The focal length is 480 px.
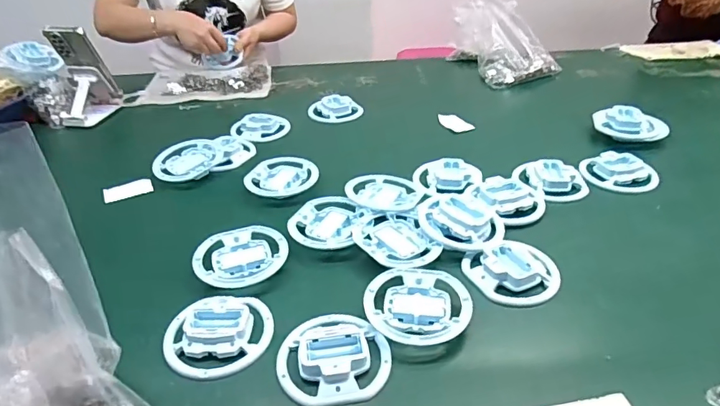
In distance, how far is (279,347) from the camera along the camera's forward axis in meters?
0.471

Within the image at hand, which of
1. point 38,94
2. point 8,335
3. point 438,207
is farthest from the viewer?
point 38,94

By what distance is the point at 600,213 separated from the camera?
0.658 meters

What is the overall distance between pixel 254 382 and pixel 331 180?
406mm

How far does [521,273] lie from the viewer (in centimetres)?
53.9

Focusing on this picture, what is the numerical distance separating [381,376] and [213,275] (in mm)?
225

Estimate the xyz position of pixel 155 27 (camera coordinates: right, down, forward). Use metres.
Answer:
(-0.483, -0.415, 1.144)

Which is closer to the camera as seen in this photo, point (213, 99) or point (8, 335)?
point (8, 335)

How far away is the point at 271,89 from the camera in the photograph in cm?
110.8

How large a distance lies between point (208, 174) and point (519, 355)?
52.9cm

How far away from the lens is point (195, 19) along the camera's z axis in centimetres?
114.2

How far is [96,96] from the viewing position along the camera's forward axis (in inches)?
40.89

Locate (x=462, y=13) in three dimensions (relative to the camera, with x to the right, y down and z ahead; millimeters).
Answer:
(243, -452, 1152)

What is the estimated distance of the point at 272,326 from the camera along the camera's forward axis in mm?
499

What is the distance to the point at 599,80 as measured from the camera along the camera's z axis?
109.3 centimetres

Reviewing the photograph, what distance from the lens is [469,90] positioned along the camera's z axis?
3.581ft

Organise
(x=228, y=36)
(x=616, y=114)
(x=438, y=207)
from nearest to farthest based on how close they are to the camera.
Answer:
(x=438, y=207) < (x=616, y=114) < (x=228, y=36)

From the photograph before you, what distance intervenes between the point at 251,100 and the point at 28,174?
747 mm

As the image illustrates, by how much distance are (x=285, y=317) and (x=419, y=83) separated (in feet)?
2.550

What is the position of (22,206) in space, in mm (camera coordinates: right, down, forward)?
(-243, 2, 348)

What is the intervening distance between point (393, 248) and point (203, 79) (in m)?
0.771

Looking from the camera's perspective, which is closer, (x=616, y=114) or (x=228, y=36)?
(x=616, y=114)
